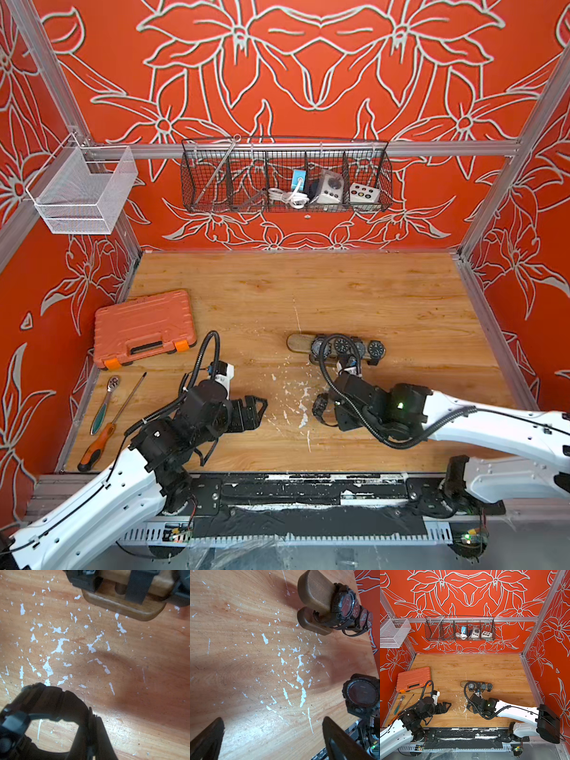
For the fingers to line up with the watch located at (361,694), the hand should shift 153 mm to the right.
Counting only the direction the gripper points, the watch located at (361,694) is ahead of the jaw tips by 76 mm.
